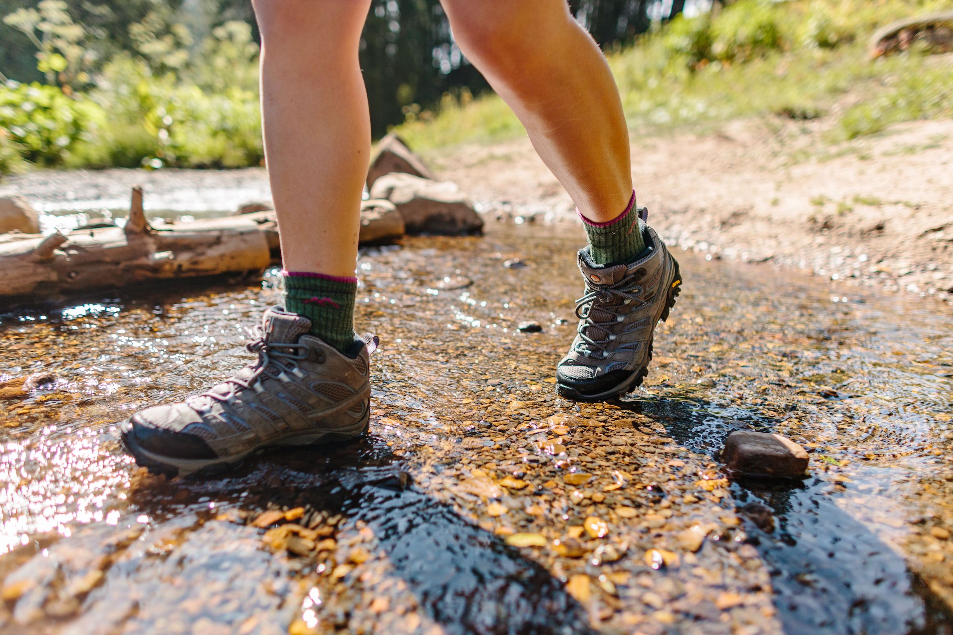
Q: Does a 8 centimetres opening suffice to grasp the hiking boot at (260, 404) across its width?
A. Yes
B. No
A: B.
